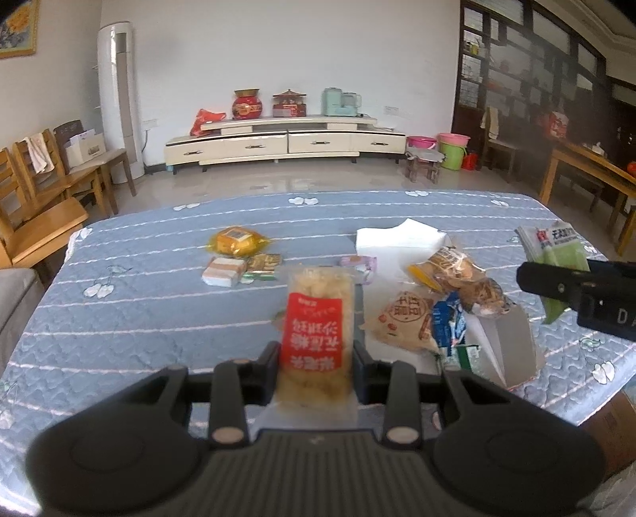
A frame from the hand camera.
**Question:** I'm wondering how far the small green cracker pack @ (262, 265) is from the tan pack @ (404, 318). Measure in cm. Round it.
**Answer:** The distance is about 21 centimetres.

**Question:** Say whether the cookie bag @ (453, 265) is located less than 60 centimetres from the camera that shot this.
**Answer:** Yes

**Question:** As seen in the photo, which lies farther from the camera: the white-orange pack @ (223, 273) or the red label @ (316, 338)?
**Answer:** That's the white-orange pack.

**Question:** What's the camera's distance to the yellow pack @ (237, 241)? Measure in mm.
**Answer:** Approximately 408 millimetres.

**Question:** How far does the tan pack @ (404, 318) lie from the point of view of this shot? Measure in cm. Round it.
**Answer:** 29 centimetres from the camera.

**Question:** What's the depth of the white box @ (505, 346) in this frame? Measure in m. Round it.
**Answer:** The camera is 0.27 metres from the white box @ (505, 346).

